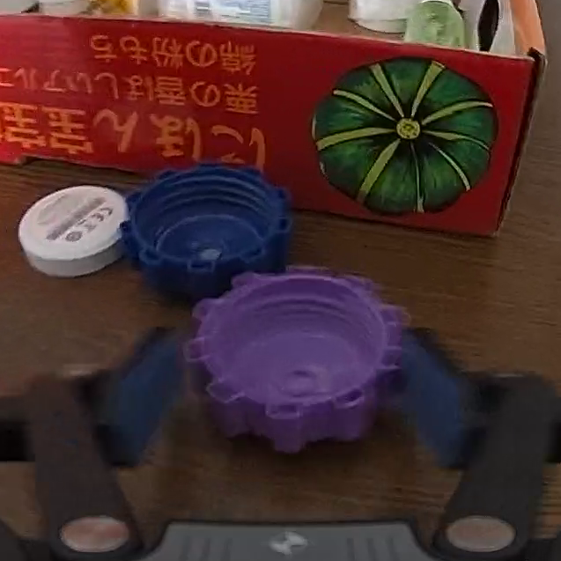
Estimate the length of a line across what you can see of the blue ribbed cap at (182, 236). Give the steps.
Physical size ≈ 5.2 cm
Opposite edges: (124, 250), (289, 211)
Apparent size = √((289 − 124)² + (250 − 211)²) = 170 px
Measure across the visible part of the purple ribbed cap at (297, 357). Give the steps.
Physical size ≈ 4.3 cm
Opposite edges: (281, 452), (312, 270)
Apparent size = √((312 − 281)² + (452 − 270)²) = 185 px
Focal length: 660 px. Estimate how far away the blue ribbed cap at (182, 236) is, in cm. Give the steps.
Distance from the camera = focal length × physical size ÷ apparent size = 660 × 5.2 ÷ 170 = 20.2 cm
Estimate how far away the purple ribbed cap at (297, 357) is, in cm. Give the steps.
Distance from the camera = focal length × physical size ÷ apparent size = 660 × 4.3 ÷ 185 = 15.3 cm
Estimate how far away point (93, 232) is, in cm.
20.9
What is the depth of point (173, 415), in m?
0.152
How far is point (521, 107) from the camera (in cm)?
18.9
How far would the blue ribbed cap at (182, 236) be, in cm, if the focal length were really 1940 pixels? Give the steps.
Distance from the camera = focal length × physical size ÷ apparent size = 1940 × 5.2 ÷ 170 = 59.3 cm
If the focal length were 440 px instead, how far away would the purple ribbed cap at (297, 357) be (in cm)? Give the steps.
Distance from the camera = focal length × physical size ÷ apparent size = 440 × 4.3 ÷ 185 = 10.2 cm
